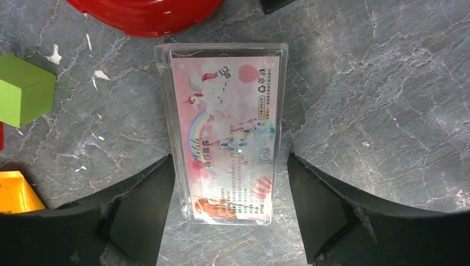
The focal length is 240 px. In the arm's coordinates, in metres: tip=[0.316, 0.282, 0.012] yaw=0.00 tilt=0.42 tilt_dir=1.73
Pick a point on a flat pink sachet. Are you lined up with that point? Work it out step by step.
Flat pink sachet: at (227, 133)
Going straight down, the gripper lands at: (231, 160)
Offset right in the picture ≈ 0.000 m
Offset up in the picture ≈ 0.025 m
Picture right, in the arm's axes = (cos(yaw), sin(yaw)) = (cos(0.00), sin(0.00)) = (1.000, 0.000)
Picture up, in the arm's axes = (-sin(yaw), cos(yaw)) = (0.000, 1.000)
Move = offset right · picture right + offset up · picture up = 0.000 · (1.000, 0.000) + 0.025 · (0.000, 1.000) = (0.000, 0.025) m
Goal = tip + move = (0.316, 0.282) + (0.000, 0.025) = (0.316, 0.307) m
Length of the move = √(0.000² + 0.025²) = 0.025 m
Lined up (within 0.02 m)? 0.025 ≥ 0.02, so no
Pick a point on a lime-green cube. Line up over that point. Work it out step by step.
Lime-green cube: at (25, 88)
Going straight down, the gripper lands at: (231, 160)
Offset right in the picture ≈ -0.097 m
Offset up in the picture ≈ 0.050 m
Picture right, in the arm's axes = (cos(yaw), sin(yaw)) = (cos(0.00), sin(0.00)) = (1.000, 0.000)
Picture up, in the arm's axes = (-sin(yaw), cos(yaw)) = (0.000, 1.000)
Move = offset right · picture right + offset up · picture up = -0.097 · (1.000, 0.000) + 0.050 · (0.000, 1.000) = (-0.097, 0.050) m
Goal = tip + move = (0.316, 0.282) + (-0.097, 0.050) = (0.219, 0.332) m
Length of the move = √((-0.097)² + 0.050²) = 0.109 m
Lined up to begin with (within 0.02 m)? 0.109 ≥ 0.02, so no
